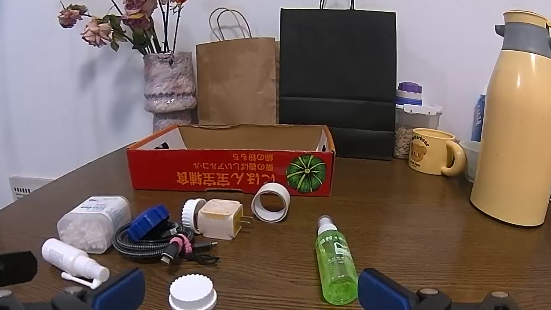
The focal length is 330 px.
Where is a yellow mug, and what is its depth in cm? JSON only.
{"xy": [432, 150], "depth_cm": 56.9}
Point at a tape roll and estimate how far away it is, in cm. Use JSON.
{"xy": [272, 208], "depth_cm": 44.0}
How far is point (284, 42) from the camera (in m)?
0.652
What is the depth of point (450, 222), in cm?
39.4
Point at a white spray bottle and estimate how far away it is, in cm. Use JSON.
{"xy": [74, 258], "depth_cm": 28.6}
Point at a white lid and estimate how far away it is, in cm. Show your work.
Pixel: (192, 293)
Edge pixels: (168, 295), (217, 295)
Span in pixels = 217 - 168 = 49 px
Physical span ~ 4.1 cm
Depth = focal length * physical span / span in pixels = 330 * 4.1 / 49 = 27.6 cm
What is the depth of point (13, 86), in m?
0.998
